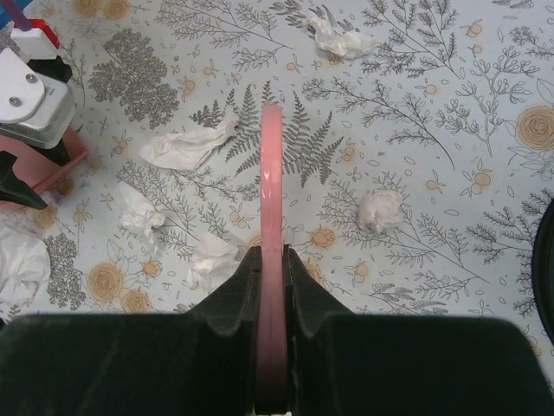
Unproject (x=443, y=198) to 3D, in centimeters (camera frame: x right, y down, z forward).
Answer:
(14.6, -1.2, 29.7)

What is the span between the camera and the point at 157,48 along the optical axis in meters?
0.371

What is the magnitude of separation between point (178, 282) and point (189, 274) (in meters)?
0.017

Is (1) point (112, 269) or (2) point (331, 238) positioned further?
(1) point (112, 269)

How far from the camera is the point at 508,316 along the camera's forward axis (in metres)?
0.276

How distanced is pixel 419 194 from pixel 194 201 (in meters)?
0.213

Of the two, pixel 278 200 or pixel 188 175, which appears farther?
pixel 188 175

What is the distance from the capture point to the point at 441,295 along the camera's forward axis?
0.943 ft

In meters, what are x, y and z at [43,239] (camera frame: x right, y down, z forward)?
(-0.255, 0.030, 0.367)

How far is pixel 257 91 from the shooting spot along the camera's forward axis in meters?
0.342

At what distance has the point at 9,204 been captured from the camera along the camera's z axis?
38.1 cm

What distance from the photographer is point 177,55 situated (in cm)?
36.5

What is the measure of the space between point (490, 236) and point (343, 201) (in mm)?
127

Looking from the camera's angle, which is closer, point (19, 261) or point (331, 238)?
point (331, 238)

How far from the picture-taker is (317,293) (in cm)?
9.2

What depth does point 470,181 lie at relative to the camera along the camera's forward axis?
294 millimetres

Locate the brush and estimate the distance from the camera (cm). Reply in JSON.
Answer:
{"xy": [271, 173], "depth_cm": 14.2}

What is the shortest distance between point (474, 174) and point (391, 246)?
0.313ft
